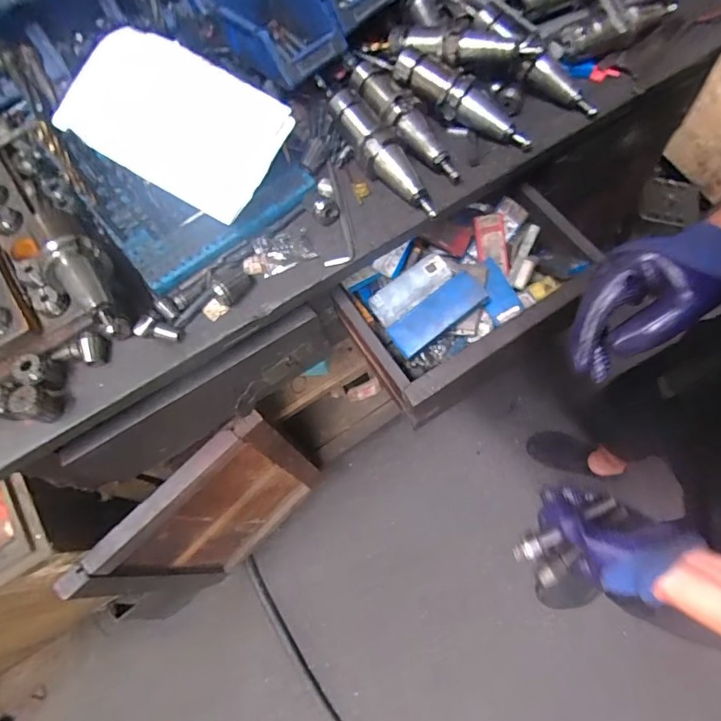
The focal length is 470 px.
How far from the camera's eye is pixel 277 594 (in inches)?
43.91

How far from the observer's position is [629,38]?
601 millimetres

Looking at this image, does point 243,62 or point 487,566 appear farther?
point 487,566

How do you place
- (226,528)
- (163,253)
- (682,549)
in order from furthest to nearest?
1. (226,528)
2. (163,253)
3. (682,549)

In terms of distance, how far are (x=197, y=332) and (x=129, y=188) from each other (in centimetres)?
17.6

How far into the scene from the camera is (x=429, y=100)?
585 millimetres

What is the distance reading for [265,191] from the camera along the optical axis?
584 mm

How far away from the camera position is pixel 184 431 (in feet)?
2.082

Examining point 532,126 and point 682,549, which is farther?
point 532,126

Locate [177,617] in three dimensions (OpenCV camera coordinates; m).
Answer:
(-0.421, 0.599, 1.138)

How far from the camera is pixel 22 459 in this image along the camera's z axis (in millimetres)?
509

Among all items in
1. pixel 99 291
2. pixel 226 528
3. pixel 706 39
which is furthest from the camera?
pixel 226 528

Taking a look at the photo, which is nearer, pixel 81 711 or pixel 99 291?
pixel 99 291

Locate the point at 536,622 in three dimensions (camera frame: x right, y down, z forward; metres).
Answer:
(0.423, 0.625, 1.085)

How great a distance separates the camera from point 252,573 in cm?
114.7

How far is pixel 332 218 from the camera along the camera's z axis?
576 millimetres

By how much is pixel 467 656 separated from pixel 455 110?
112.2cm

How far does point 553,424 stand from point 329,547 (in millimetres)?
657

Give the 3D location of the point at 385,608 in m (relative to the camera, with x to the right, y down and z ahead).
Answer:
(0.064, 0.587, 1.108)

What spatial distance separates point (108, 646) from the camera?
3.661 feet

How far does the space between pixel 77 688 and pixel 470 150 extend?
1.346 m

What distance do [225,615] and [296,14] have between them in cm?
119.8

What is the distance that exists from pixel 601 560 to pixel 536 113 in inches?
22.02
